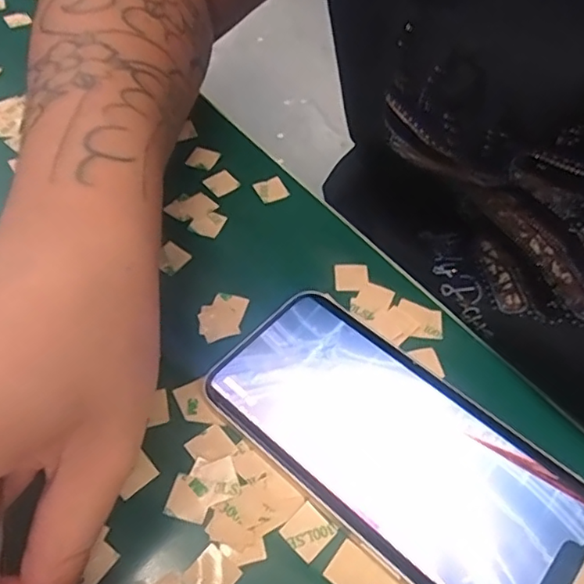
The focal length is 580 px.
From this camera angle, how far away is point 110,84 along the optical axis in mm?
230

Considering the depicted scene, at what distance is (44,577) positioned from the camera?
0.555 ft

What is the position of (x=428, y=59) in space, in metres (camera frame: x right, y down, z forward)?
(0.052, -0.088, 0.219)

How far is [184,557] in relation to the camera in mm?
201

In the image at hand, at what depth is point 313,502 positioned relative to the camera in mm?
212

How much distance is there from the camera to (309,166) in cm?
149.4

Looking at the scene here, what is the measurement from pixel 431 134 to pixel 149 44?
129mm

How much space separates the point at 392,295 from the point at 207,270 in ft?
0.286

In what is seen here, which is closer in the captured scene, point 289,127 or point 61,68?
point 61,68

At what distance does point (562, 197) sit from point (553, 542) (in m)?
0.126

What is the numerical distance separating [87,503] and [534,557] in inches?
5.75

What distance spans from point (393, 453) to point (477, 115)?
128 millimetres

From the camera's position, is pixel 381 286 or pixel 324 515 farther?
pixel 381 286

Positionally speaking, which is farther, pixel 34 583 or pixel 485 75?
pixel 485 75

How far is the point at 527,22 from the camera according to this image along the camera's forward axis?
181 mm

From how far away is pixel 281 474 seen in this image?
0.218 metres

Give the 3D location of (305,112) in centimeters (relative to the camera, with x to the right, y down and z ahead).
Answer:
(3.5, -47.0, 152.2)

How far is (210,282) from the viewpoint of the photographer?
270 mm

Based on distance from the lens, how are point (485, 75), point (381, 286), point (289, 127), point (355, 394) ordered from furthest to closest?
point (289, 127) > point (381, 286) > point (355, 394) > point (485, 75)

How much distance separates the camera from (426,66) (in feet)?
0.724

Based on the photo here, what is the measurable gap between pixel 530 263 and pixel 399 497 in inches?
4.66

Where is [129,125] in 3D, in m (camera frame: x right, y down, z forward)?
(-0.060, -0.062, 0.216)

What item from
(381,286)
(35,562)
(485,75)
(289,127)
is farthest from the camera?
(289,127)
